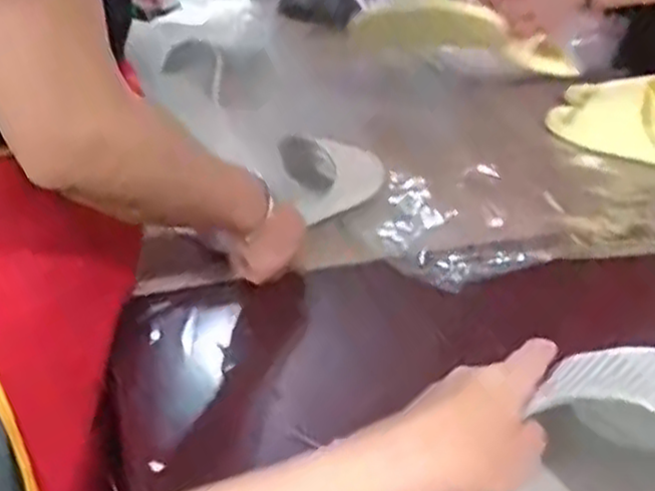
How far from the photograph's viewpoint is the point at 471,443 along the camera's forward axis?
0.381m

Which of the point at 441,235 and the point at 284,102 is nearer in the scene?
the point at 441,235

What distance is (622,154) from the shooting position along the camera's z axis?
1.011 meters

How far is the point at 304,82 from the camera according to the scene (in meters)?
1.414

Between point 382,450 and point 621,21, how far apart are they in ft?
3.587

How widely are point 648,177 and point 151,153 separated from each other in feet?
2.056

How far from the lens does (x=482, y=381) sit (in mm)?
398

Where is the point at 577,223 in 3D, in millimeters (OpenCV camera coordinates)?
(260, -22, 806)

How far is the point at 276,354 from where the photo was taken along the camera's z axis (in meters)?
0.625

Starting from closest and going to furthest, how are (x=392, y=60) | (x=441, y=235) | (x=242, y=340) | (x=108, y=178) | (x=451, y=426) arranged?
(x=451, y=426)
(x=242, y=340)
(x=108, y=178)
(x=441, y=235)
(x=392, y=60)

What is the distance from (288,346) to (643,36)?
932 mm

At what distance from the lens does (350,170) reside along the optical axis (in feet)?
2.819

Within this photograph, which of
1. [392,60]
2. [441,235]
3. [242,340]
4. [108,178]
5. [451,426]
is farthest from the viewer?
[392,60]

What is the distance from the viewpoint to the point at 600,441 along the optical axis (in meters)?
0.437

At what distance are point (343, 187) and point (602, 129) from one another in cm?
40.5

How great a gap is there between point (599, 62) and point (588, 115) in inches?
11.65

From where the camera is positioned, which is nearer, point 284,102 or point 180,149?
point 180,149

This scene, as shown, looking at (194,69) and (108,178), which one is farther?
(194,69)

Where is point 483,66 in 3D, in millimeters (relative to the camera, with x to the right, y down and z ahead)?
(234, -267, 1160)

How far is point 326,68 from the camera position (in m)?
1.382

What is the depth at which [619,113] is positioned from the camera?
3.398 feet

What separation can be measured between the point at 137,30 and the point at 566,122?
577mm

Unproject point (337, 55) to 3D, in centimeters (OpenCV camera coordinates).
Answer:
(1.8, -33.5, 137.9)
